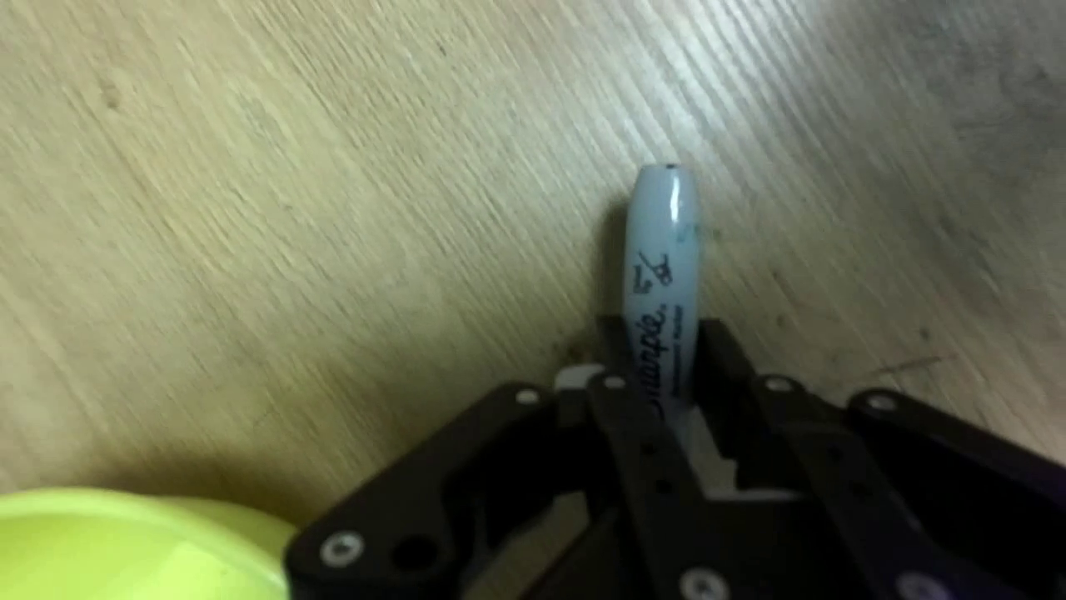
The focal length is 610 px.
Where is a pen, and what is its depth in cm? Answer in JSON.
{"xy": [663, 284], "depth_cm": 15.5}
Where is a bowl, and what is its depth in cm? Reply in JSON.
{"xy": [125, 550], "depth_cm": 21.3}
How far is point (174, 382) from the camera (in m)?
0.22
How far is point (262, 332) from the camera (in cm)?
21.3
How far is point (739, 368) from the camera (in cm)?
13.8
